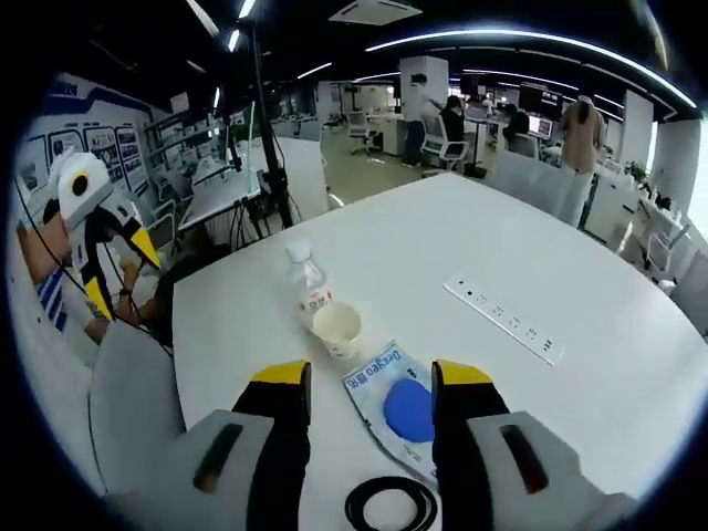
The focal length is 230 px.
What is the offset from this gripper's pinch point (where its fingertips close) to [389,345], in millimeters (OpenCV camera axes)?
(24, 80, 211)

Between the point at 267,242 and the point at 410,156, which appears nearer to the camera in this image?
the point at 267,242

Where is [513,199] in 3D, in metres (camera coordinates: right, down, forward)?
(0.595, -0.235, 0.790)

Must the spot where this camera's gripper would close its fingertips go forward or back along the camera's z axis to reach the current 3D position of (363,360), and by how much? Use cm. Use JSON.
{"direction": "forward", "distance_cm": 22.4}

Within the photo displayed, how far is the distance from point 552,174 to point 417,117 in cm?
283.1

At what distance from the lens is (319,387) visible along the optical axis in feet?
1.031

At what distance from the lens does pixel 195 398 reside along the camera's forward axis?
27.3 cm

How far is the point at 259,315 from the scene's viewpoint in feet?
1.420

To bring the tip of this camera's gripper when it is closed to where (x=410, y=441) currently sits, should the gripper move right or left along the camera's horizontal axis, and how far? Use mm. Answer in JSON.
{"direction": "right", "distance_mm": 45}

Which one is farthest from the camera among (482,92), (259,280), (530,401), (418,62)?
(418,62)

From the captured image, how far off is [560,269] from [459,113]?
279.8cm

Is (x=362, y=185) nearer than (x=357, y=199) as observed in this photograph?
No

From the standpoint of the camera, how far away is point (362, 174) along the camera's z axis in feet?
11.191

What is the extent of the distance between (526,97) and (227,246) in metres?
3.530

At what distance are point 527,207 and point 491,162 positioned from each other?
12.613 ft

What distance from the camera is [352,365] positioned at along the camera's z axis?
344mm

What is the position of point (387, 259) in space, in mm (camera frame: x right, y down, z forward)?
(50, 4, 550)

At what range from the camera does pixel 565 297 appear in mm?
392

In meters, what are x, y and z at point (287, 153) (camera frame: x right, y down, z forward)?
(-0.698, -0.916, 1.822)

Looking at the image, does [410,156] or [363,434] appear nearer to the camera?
[363,434]

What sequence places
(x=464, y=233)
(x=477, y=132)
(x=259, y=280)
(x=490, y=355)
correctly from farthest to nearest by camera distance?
(x=477, y=132) → (x=464, y=233) → (x=259, y=280) → (x=490, y=355)

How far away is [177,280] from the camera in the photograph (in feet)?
2.638

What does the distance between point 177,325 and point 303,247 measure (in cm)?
41.8

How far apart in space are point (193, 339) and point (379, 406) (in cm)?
40.6

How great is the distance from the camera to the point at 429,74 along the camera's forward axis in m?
3.717

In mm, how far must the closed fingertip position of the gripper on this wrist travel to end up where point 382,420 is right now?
209

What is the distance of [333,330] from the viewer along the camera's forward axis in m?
0.333
